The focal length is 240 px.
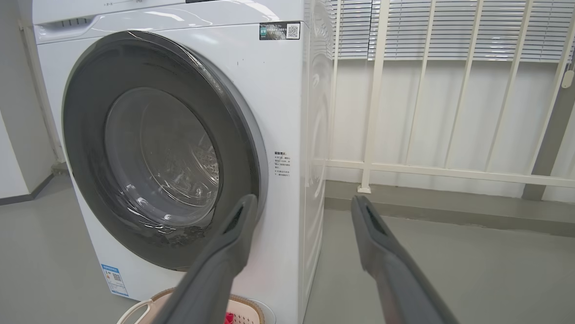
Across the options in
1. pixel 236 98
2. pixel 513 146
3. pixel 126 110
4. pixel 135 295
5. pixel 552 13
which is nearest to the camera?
pixel 236 98

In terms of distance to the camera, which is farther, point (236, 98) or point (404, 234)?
point (404, 234)

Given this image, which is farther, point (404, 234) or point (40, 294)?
point (404, 234)

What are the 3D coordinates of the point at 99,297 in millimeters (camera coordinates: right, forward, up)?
(-631, 761, -453)

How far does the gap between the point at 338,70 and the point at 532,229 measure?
1.322 metres

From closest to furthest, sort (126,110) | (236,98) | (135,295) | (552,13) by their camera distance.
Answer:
(236,98) → (126,110) → (135,295) → (552,13)

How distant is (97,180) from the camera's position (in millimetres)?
581

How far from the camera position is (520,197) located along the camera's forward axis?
1.333 m

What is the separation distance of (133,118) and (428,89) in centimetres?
140.9

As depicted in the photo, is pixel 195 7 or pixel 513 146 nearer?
pixel 195 7

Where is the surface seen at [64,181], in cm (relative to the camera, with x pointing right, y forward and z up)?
(-172.2, 183.7, -15.0)

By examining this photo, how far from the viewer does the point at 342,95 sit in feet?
4.831

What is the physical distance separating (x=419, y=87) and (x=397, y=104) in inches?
6.76

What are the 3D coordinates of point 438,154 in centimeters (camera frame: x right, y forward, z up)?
(89.0, 139.0, 4.7)

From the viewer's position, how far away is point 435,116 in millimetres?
1356

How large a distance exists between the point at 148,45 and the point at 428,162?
148.1 centimetres

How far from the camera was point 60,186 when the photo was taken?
1.748m

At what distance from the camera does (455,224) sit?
119.4 centimetres

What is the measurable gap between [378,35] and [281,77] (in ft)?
3.394

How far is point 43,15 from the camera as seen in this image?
1.767ft

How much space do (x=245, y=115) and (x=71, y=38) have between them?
0.446 metres

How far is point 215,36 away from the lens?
1.445 feet

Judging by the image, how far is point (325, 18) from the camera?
1.855 feet
